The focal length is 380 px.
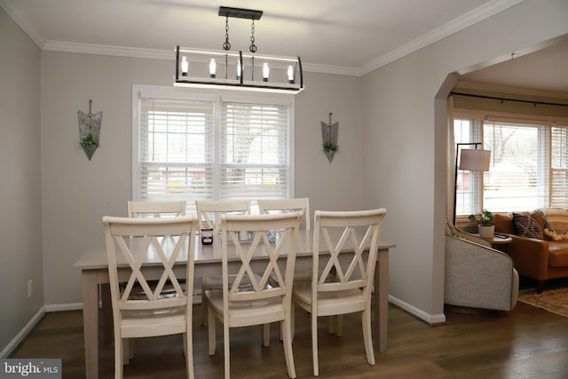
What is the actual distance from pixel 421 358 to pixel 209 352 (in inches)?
62.0

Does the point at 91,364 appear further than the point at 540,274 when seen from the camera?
No

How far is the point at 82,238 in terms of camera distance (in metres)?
3.78

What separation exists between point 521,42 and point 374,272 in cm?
192

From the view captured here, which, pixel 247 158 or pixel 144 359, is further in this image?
pixel 247 158

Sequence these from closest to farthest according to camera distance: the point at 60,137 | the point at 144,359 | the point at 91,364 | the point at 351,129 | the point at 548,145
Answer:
1. the point at 91,364
2. the point at 144,359
3. the point at 60,137
4. the point at 351,129
5. the point at 548,145

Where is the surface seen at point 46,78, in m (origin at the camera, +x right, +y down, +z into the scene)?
(-2.31, -1.08, 3.65)

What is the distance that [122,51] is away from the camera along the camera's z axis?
12.5 feet

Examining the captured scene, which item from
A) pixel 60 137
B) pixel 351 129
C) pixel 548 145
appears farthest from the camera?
pixel 548 145

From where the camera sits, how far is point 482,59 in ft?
9.63

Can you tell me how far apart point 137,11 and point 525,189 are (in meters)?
5.55

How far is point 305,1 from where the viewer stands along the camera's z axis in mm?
2791

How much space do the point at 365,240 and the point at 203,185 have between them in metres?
2.14

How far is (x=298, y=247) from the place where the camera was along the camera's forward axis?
2730 mm

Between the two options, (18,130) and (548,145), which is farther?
(548,145)

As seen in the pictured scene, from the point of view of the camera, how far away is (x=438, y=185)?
3430 mm

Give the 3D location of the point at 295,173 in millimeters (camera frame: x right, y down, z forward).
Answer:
(130, -187, 4395)

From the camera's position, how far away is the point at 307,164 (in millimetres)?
4449

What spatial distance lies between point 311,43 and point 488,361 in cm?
310

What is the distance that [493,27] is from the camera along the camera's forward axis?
283cm

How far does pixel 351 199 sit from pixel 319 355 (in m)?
2.21

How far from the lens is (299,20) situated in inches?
124

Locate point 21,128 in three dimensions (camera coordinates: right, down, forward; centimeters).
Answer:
(-219, -51, 314)
